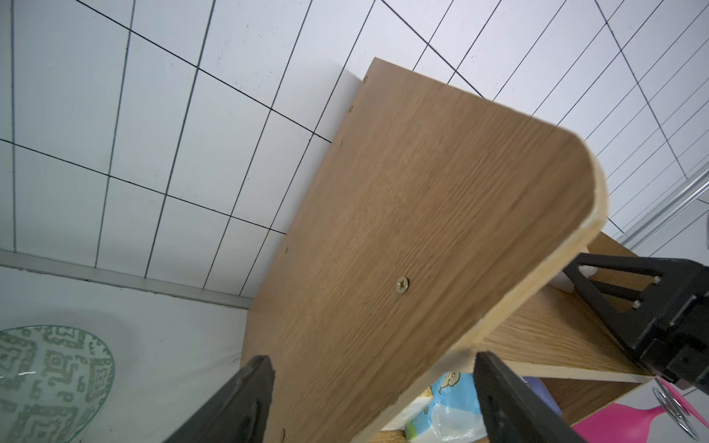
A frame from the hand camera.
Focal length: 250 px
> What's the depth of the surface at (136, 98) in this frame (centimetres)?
Roughly 26.6 centimetres from the viewpoint.
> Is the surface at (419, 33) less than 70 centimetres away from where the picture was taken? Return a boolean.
true
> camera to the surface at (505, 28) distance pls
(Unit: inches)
Approximately 12.4 inches.
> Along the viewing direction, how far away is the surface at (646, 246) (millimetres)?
It's about 604 millimetres away.
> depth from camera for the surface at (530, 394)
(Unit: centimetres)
It's roughly 7.0 centimetres from the lens.
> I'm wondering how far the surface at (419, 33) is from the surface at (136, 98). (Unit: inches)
I'd say 12.8 inches.
